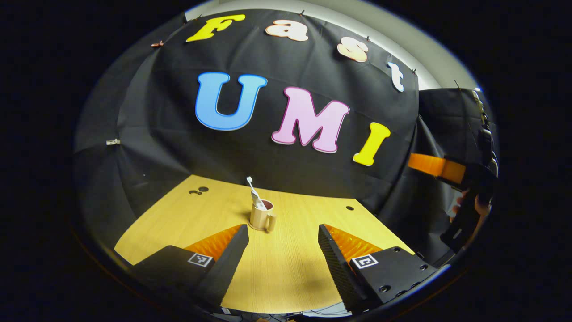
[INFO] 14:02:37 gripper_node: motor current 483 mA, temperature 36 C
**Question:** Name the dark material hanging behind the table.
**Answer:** It is a black cloth backdrop.

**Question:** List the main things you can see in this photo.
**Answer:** There is a wooden table with a mug holding a toothbrush, two gripper fingers, a black curtain and large colourful letters.

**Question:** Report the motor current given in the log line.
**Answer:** 483 mA

**Question:** What is the distance between the camera and the cup at (x=262, y=217)?
**Answer:** 46.3 cm

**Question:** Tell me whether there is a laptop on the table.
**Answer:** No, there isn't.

